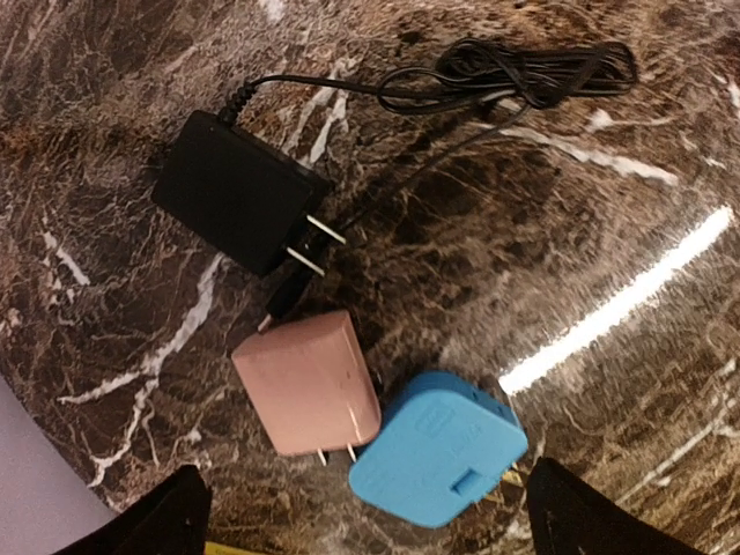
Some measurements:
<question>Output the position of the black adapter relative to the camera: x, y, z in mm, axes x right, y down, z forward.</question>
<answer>(-40, -28, 114)</answer>
